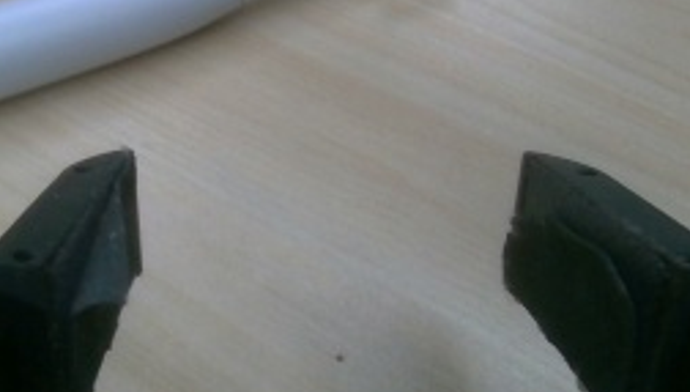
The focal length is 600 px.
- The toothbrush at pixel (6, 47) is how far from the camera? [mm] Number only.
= 148
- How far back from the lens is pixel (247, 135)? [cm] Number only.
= 16.3
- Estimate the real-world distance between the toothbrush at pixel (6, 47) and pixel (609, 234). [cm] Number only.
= 14.8
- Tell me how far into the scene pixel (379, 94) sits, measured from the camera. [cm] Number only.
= 17.2
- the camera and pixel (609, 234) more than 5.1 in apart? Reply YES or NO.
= NO.
